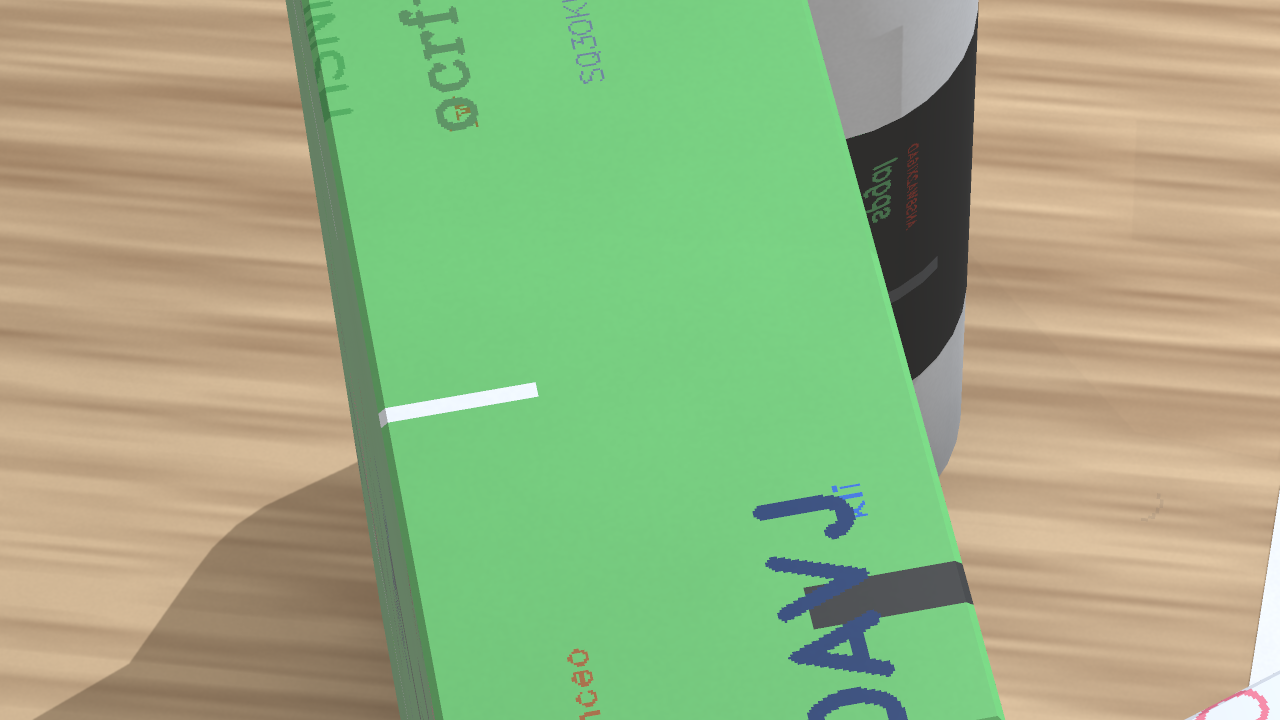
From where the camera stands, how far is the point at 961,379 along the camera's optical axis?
30.81 inches

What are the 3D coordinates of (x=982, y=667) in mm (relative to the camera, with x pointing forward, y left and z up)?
(442, -35, -31)

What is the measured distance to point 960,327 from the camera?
30.01 inches

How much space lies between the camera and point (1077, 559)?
0.776 metres

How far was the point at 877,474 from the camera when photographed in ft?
1.495

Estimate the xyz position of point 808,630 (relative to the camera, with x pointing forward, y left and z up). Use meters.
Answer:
(0.445, -0.017, -0.028)

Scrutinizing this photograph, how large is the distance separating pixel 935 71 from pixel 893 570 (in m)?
0.248

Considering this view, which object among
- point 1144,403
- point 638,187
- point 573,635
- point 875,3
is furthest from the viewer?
point 1144,403

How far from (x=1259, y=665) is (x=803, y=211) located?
30.7 centimetres

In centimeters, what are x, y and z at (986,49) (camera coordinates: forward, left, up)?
(84.5, -6.7, 6.0)

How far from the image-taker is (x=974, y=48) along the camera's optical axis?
0.704 metres

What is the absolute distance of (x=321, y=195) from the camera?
0.613m

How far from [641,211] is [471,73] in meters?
0.028

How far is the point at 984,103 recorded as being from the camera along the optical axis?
2.746 ft

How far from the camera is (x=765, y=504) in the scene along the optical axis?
454 mm

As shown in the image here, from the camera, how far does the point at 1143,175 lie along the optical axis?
2.709 ft

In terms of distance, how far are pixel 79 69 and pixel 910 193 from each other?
0.694 ft

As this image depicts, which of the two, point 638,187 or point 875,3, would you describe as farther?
point 875,3

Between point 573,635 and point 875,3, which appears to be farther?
point 875,3

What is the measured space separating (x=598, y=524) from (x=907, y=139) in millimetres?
251

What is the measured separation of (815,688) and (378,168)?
8.2cm

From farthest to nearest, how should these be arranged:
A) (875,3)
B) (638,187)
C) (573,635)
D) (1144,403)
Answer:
1. (1144,403)
2. (875,3)
3. (638,187)
4. (573,635)
